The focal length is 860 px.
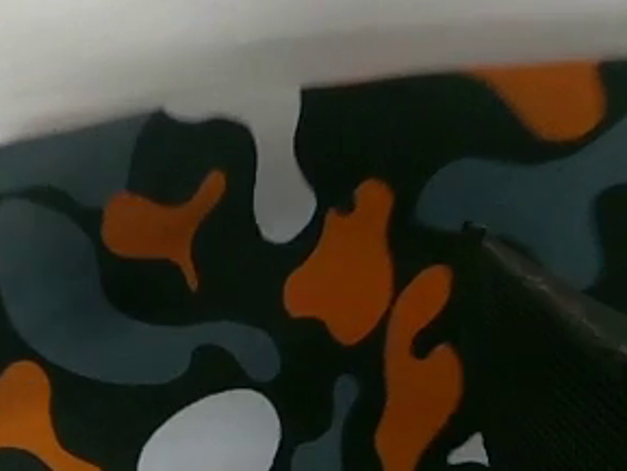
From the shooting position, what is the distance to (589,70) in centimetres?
18.5

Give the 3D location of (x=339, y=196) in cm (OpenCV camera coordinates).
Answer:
(0.5, -0.9, 18.9)

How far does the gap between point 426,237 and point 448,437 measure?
0.049 metres

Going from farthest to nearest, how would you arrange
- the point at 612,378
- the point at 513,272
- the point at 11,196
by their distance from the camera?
the point at 11,196 > the point at 513,272 > the point at 612,378

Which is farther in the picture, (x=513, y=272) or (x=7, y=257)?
(x=7, y=257)

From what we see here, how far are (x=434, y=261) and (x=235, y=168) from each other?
0.050 metres

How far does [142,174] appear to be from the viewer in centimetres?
18.0

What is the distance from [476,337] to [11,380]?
110mm

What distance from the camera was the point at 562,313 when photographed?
0.352 ft

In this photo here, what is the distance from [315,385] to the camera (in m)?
0.203

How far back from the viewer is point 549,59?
0.676 feet

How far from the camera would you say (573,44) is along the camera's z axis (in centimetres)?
20.6

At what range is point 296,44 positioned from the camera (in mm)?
202

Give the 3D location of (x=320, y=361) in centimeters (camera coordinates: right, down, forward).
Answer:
(0.1, 2.8, 20.1)

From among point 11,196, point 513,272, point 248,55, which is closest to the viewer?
point 513,272

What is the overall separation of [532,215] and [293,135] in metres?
0.055

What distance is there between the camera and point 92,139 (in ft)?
0.581

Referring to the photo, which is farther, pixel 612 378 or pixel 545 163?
pixel 545 163

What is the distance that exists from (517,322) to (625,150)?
8.9cm

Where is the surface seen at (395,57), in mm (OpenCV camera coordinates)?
(20, -43, 204)

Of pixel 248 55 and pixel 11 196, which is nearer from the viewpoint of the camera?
pixel 11 196

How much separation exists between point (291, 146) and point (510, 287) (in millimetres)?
76

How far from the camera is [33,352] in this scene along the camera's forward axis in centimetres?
19.3
